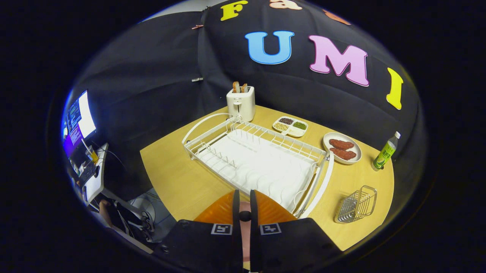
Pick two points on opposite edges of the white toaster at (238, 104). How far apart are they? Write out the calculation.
True size: about 12.7 cm
Opposite edges: (227, 105), (255, 103)
Size in the image = sqrt((255 - 227)^2 + (105 - 103)^2) = 28 px
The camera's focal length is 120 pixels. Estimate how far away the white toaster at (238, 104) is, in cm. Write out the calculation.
Distance = focal length * true size / size in the image = 120 * 12.7 / 28 = 54.4 cm
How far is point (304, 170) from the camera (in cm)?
34.7
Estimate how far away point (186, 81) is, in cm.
77.5
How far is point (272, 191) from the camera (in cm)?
30.0
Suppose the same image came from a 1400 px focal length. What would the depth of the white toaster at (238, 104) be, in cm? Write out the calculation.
Distance = focal length * true size / size in the image = 1400 * 12.7 / 28 = 635.0 cm
